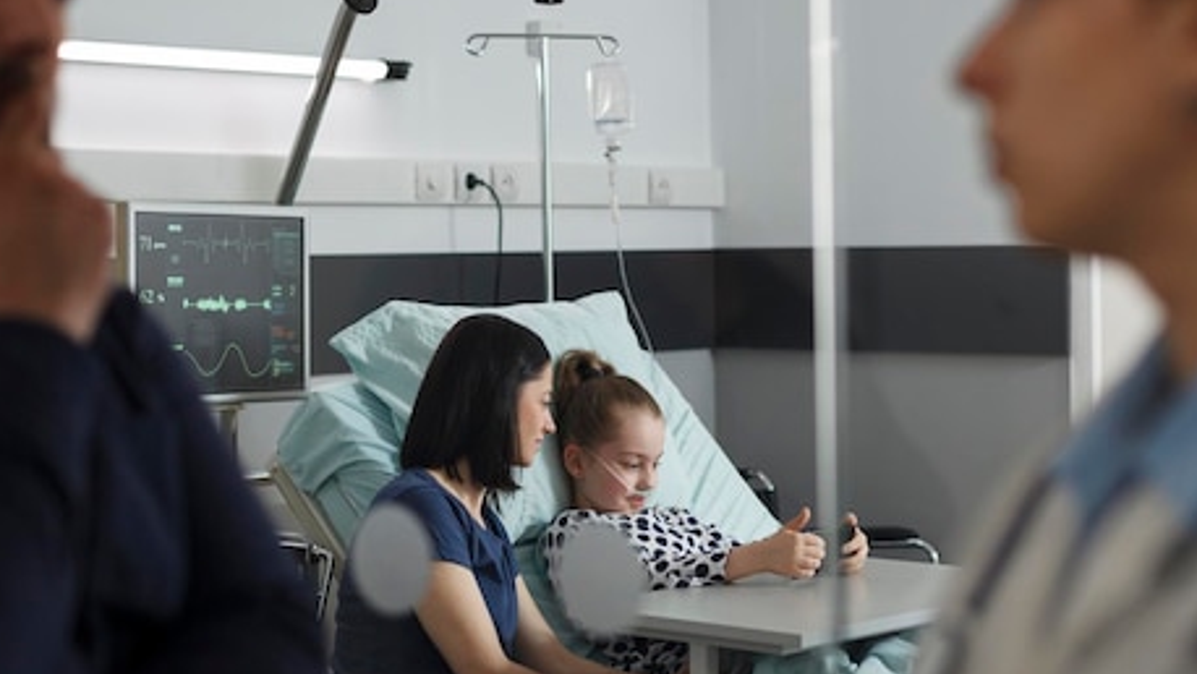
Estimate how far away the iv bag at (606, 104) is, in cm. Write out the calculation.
Edges: (603, 59), (617, 141)
True size ~ 10.2 cm
Size in the image = sqrt((617 - 603)**2 + (141 - 59)**2) = 83 px
Focal length ~ 2040 px
Distance from the camera = focal length * true size / size in the image = 2040 * 10.2 / 83 = 250.7 cm
